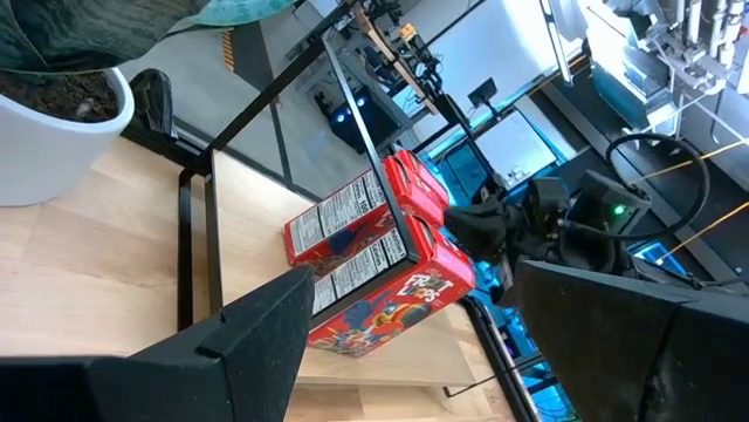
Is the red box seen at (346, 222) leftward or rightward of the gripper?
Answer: left
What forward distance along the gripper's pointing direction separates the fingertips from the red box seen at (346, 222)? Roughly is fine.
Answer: 175 millimeters
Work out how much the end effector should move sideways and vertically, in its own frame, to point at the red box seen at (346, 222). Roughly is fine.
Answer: left by 34 millimeters, down by 50 millimeters
